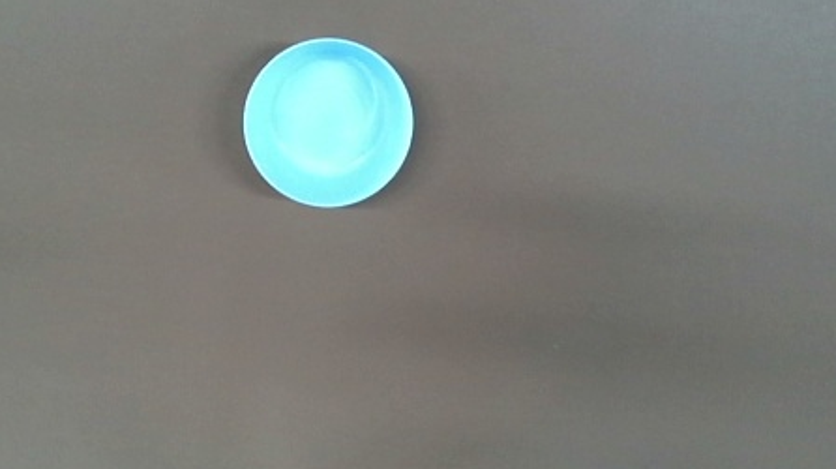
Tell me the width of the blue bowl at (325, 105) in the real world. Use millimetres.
121
